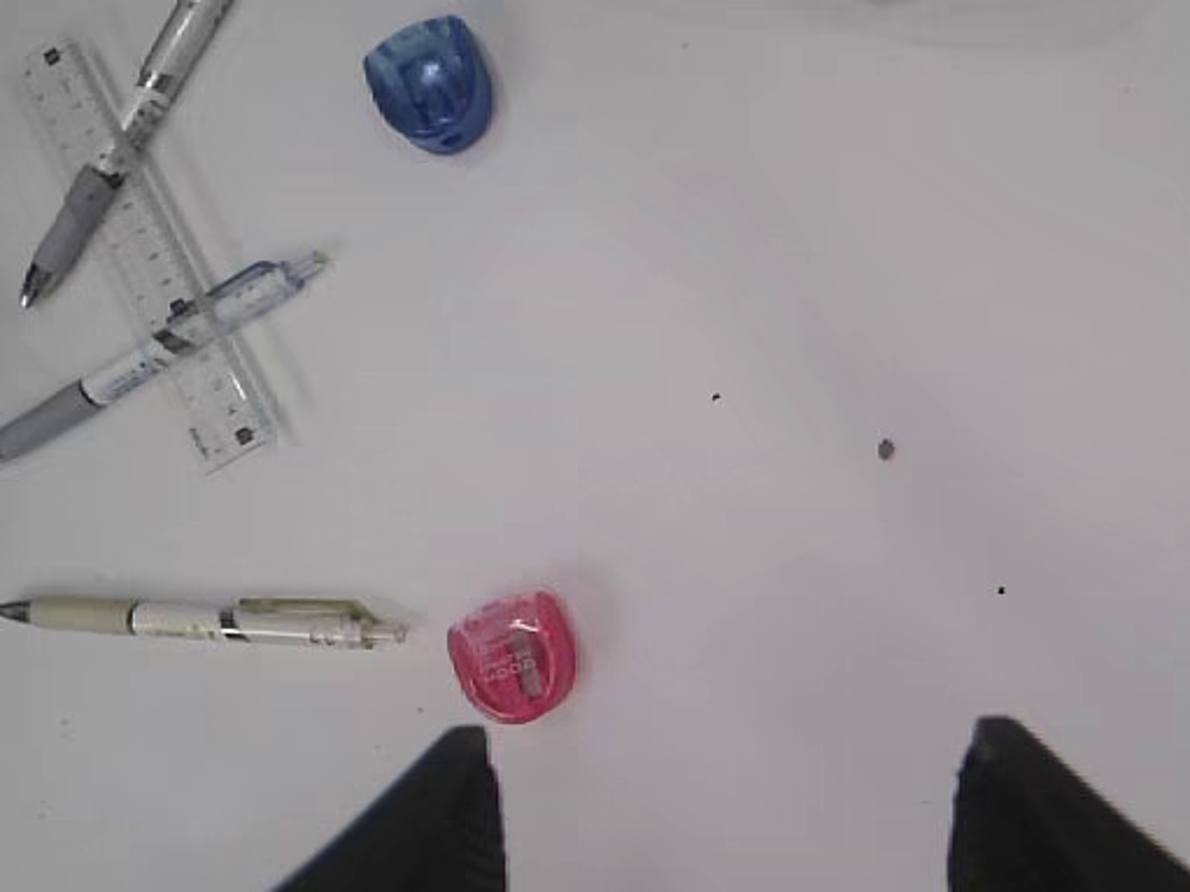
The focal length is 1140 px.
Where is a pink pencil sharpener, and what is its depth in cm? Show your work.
Pixel: (513, 655)
Edge pixels: (461, 687), (574, 631)
Size in pixels = √((574 − 461)² + (687 − 631)²) = 126 px
Physical size ≈ 4.0 cm
Depth = focal length × physical size ÷ size in pixels = 1140 × 4.0 ÷ 126 = 36.2 cm
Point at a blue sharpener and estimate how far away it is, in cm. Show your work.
Pixel: (429, 80)
Edge pixels: (377, 108), (490, 70)
Size in pixels = √((490 − 377)² + (108 − 70)²) = 119 px
Physical size ≈ 3.9 cm
Depth = focal length × physical size ÷ size in pixels = 1140 × 3.9 ÷ 119 = 37.4 cm
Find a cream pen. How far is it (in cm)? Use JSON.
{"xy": [203, 620], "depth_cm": 39.3}
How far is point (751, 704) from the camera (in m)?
0.378
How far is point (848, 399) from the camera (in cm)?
37.4
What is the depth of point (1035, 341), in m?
0.366
